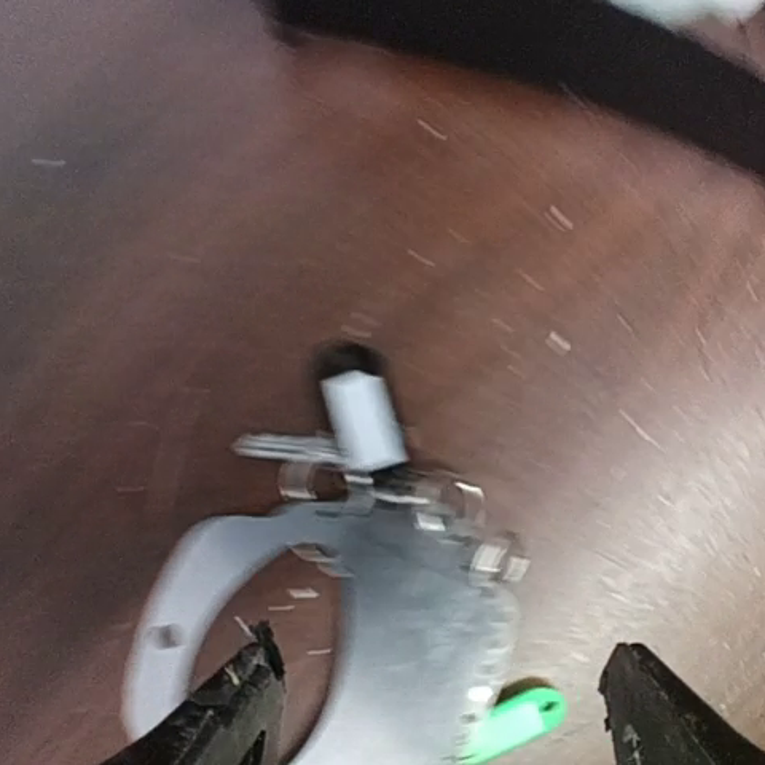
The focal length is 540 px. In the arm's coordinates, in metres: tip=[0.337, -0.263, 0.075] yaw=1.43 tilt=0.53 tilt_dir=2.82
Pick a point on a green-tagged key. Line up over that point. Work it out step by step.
Green-tagged key: at (521, 717)
Where the gripper would land: (422, 583)
Offset right in the picture ≈ 0.034 m
Offset up in the picture ≈ -0.052 m
Picture right, in the arm's axes = (cos(yaw), sin(yaw)) = (cos(1.43), sin(1.43)) = (0.140, 0.990)
Picture up, in the arm's axes = (-sin(yaw), cos(yaw)) = (-0.990, 0.140)
Move = offset right · picture right + offset up · picture up = 0.034 · (0.140, 0.990) + (-0.052) · (-0.990, 0.140) = (0.056, 0.026) m
New position = tip + move = (0.337, -0.263) + (0.056, 0.026) = (0.393, -0.237) m
Length of the move = √(0.056² + 0.026²) = 0.062 m
Lined up already (within 0.02 m)? 0.062 ≥ 0.02, so no
